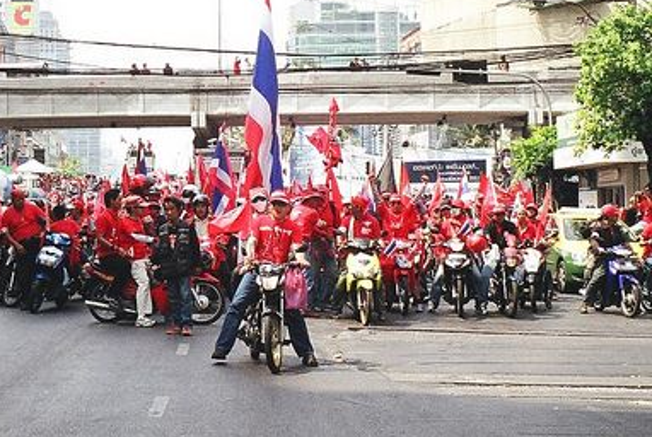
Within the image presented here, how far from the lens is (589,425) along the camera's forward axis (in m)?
9.75

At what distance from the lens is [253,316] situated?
13599 millimetres

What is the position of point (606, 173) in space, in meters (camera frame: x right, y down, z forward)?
(11.02, -1.79, 51.94)

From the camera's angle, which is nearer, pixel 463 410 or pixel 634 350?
pixel 463 410

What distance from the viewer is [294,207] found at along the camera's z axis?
47.1 ft

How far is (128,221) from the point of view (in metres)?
17.6

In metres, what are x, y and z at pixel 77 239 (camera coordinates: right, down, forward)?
(-4.13, 0.36, 21.68)

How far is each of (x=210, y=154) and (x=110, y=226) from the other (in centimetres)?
3018

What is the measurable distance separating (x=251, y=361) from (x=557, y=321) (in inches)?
304

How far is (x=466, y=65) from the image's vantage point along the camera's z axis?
33946mm

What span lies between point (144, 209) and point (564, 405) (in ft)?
30.2

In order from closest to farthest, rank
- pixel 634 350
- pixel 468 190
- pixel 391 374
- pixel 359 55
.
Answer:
pixel 391 374
pixel 634 350
pixel 468 190
pixel 359 55

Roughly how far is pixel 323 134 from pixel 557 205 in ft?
105

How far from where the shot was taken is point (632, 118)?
3288 cm

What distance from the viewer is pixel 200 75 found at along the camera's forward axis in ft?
175

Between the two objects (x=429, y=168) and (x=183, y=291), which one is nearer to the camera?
(x=183, y=291)

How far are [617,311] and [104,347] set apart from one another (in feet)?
34.4

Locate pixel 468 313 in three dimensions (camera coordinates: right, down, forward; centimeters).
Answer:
(232, 154, 2149)

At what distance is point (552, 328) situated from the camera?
18.9m

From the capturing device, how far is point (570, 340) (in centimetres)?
1708

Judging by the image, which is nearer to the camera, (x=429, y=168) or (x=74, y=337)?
(x=74, y=337)

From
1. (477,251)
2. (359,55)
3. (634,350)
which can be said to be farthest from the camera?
(359,55)

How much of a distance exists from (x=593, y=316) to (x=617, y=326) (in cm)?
204
